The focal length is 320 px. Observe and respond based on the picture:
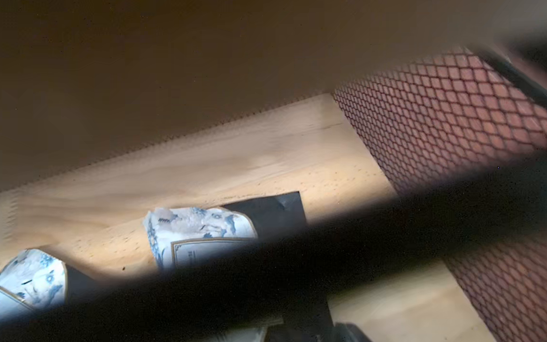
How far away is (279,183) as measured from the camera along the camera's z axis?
0.193 meters

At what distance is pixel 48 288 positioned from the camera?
0.145 meters

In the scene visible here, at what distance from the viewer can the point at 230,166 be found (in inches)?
7.86

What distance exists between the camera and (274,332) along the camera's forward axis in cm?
14.4

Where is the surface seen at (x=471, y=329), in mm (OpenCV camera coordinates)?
(80, 60, 151)

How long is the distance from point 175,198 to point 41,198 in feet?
0.295

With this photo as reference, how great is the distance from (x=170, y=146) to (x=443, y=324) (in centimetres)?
17.0

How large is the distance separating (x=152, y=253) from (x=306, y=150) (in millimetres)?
108

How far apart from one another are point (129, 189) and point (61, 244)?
0.047m

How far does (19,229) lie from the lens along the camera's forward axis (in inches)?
6.86

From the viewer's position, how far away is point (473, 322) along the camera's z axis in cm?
15.3

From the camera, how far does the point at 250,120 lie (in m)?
0.223

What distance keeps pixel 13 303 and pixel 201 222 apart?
98mm

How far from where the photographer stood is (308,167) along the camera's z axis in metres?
0.199

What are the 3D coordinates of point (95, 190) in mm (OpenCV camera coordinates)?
(-113, 12, 190)

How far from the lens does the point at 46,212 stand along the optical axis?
0.591ft

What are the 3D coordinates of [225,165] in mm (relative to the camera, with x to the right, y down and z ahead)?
(-31, -4, 200)

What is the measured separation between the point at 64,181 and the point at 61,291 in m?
0.076
